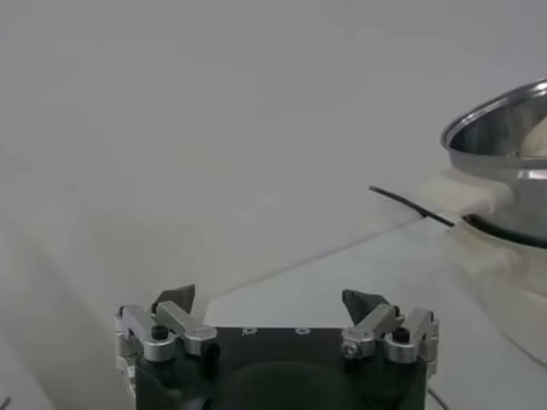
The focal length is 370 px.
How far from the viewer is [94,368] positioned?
0.755m

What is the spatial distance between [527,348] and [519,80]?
49.1 centimetres

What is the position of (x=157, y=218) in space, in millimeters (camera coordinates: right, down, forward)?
(-217, 26, 672)

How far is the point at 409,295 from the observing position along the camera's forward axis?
0.532 m

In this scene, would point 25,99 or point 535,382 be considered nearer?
point 535,382

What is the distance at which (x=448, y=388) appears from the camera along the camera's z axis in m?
0.374

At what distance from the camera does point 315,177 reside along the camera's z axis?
2.217 ft

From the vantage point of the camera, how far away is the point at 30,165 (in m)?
0.623

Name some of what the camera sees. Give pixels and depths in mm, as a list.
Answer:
- steamer (533, 191): 284 mm

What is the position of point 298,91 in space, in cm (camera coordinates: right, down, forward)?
(4.1, -19.2, 62.8)

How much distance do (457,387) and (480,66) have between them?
0.526m

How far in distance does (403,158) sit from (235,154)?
305mm

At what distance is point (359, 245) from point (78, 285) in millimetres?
555

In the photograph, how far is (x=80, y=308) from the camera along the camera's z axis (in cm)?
71.1

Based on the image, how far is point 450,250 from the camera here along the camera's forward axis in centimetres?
37.2

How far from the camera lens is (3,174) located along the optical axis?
623 millimetres

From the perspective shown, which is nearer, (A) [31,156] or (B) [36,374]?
(A) [31,156]

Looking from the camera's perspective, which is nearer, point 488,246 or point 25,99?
point 488,246
